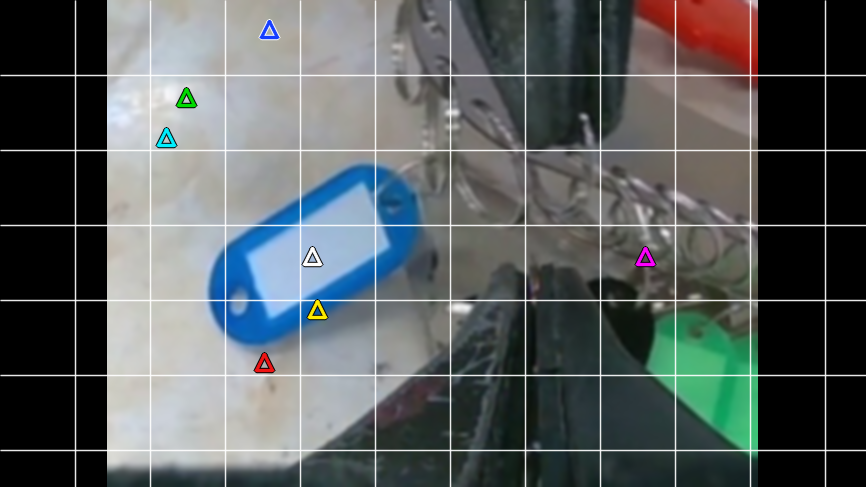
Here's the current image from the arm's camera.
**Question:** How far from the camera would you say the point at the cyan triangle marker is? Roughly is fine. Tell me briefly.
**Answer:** The depth is 9 inches.

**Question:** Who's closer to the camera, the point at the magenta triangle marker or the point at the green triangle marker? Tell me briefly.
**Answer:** The point at the magenta triangle marker is nearer the lens.

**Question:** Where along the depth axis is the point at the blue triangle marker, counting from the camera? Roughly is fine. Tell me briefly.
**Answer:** 9 inches or so.

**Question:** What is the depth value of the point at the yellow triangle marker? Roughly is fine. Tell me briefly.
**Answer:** Roughly 8 inches from the viewpoint.

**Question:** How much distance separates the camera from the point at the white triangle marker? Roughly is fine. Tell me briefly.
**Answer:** Close to 8 inches.

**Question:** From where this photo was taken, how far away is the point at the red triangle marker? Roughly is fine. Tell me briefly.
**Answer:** Roughly 8 inches.

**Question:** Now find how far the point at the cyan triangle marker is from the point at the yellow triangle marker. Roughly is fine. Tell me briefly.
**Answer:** It's about 2 inches.

